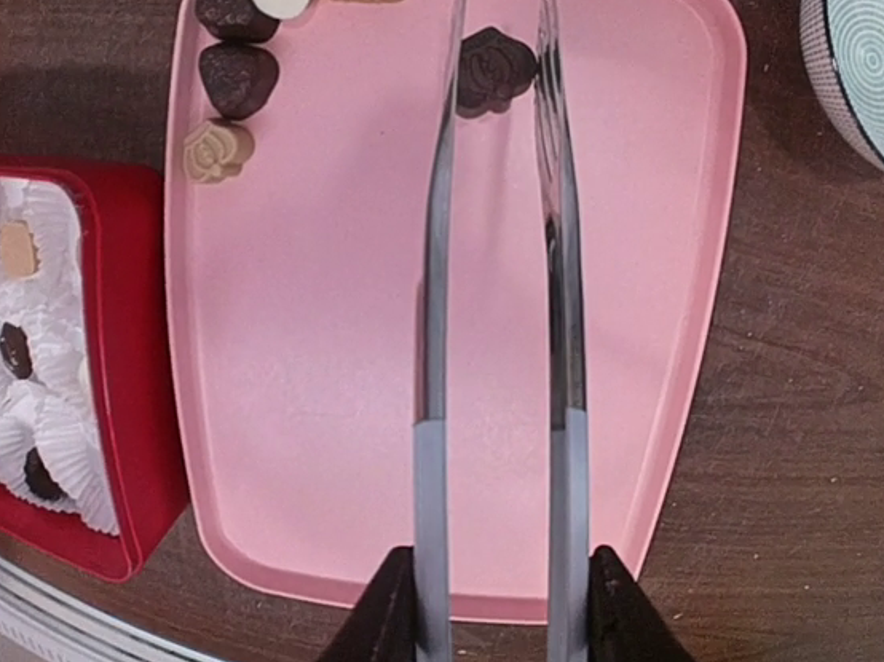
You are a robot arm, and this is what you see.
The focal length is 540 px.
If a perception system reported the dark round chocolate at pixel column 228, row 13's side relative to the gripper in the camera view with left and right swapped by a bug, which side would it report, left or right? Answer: right
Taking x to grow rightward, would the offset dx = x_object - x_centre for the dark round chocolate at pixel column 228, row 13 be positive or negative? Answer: negative
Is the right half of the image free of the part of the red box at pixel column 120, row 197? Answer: yes
